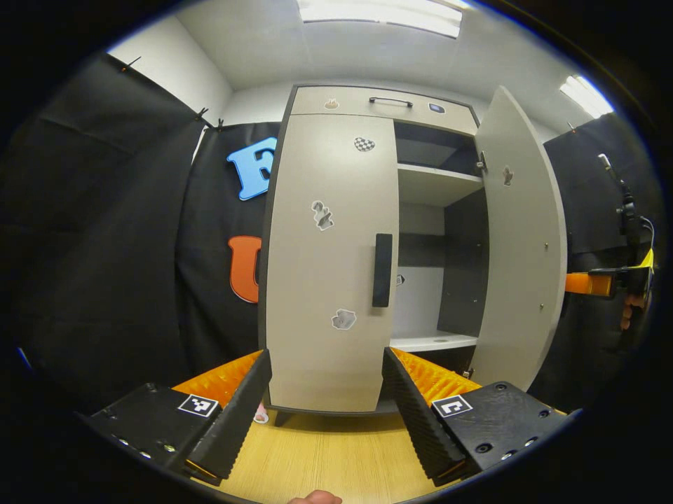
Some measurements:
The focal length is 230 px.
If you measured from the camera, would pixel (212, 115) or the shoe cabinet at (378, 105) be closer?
shoe cabinet at (378, 105)

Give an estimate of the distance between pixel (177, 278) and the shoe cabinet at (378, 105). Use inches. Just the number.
42.6

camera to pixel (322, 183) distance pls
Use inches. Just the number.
16.4

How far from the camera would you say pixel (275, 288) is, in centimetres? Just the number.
40.5

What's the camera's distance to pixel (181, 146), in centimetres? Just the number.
69.9

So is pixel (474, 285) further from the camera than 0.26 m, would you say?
Yes

